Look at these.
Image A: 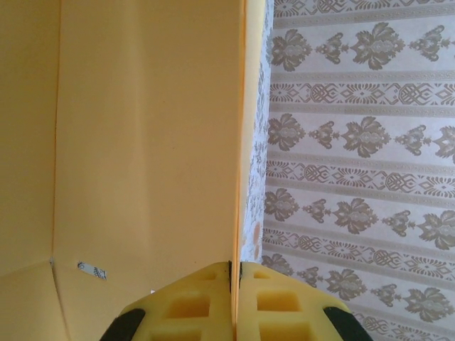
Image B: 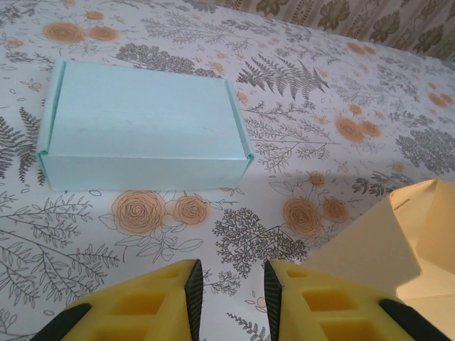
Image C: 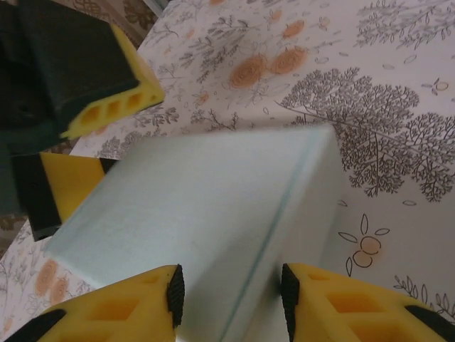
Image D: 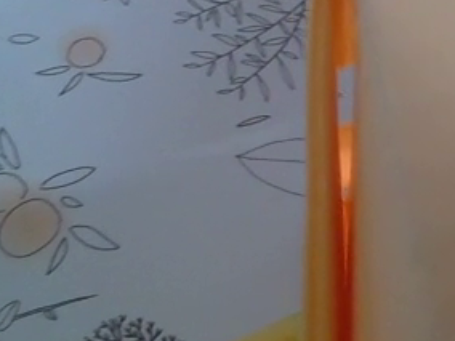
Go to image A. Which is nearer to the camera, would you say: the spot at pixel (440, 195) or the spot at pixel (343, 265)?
The spot at pixel (440, 195)
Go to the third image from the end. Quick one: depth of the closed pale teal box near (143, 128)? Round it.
21 centimeters
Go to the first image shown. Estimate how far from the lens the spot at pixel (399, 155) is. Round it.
45 centimeters
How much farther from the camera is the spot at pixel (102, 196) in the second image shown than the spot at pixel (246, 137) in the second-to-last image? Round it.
7 centimeters
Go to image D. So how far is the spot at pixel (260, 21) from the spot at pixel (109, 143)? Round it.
5 centimeters
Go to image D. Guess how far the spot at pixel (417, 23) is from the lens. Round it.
7 centimeters
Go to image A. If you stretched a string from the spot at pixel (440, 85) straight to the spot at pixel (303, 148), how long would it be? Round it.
22 centimeters
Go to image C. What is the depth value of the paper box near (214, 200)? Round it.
13 centimeters
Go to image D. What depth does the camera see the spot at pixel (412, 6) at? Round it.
7 centimeters
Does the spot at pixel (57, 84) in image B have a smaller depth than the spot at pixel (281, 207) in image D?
Nope
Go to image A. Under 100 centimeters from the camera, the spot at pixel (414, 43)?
Yep
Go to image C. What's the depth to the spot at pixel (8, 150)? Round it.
10 centimeters
